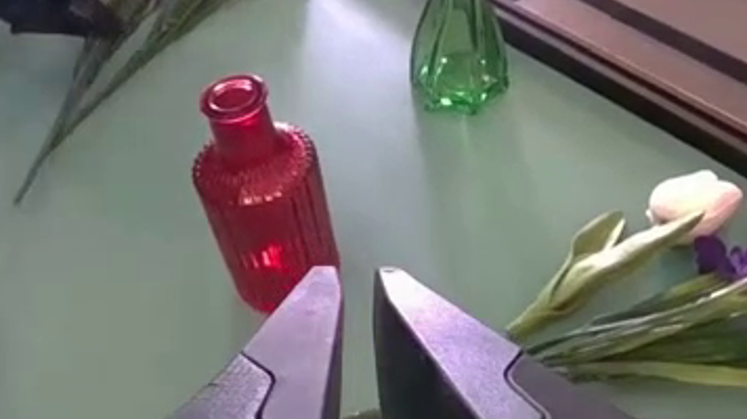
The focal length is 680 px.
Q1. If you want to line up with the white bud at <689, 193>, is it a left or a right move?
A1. Right.

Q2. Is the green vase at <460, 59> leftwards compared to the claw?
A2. Nope.

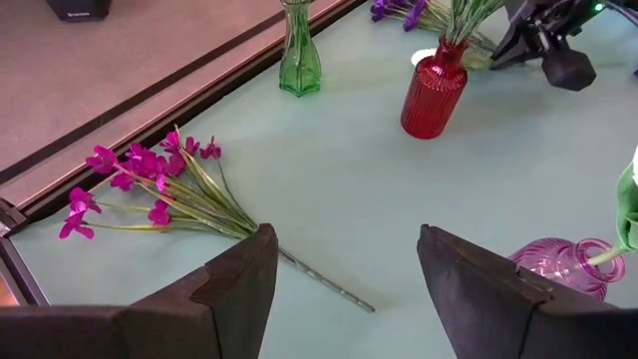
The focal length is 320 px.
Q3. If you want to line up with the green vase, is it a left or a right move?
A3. Left.

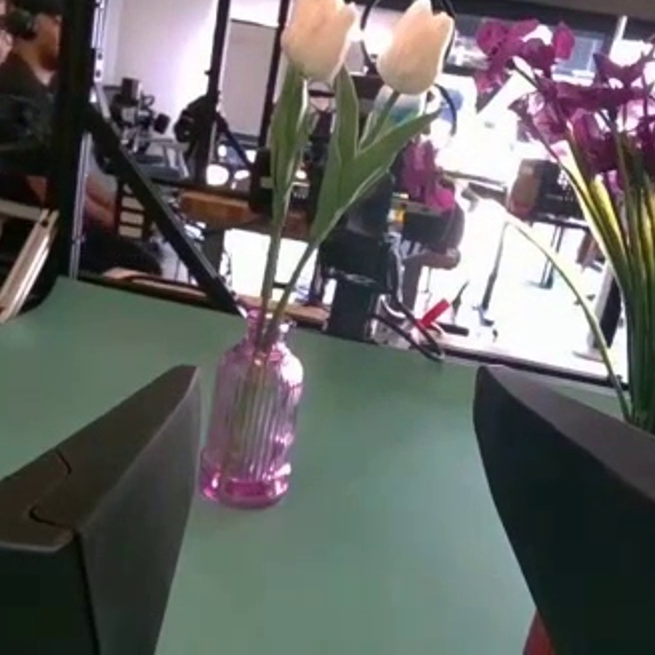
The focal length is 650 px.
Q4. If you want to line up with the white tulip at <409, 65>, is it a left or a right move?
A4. Right.

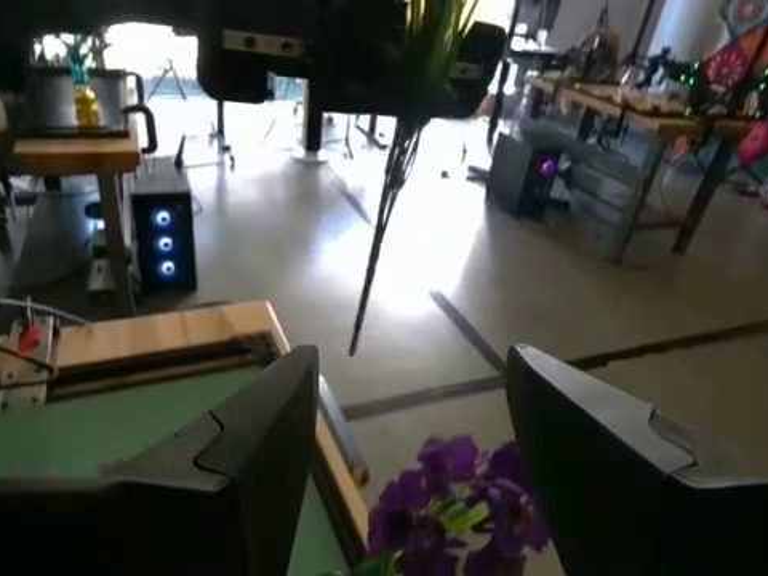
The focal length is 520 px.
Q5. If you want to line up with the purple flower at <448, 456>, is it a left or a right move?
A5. Right.

